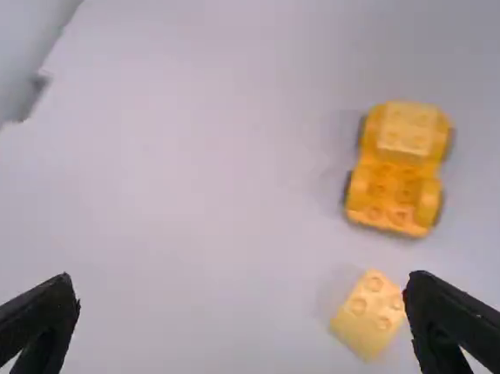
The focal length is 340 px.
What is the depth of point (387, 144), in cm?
22.9
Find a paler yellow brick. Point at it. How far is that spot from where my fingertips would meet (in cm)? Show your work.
Where the fingertips would meet: at (241, 291), depth ≈ 9.5 cm
Paler yellow brick: at (407, 129), depth ≈ 22.9 cm
Forward = object depth - fingertip depth = 22.9 - 9.5 = 13.4 cm
Right of the fingertips ≈ 11.3 cm
Down from the fingertips ≈ -6.1 cm
Straight-line distance = sqrt(forward^2 + right^2 + down^2) = sqrt(13.4^2 + 11.3^2 + (-6.1)^2) = 18.6 cm
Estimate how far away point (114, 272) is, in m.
0.28
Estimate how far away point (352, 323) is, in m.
0.21
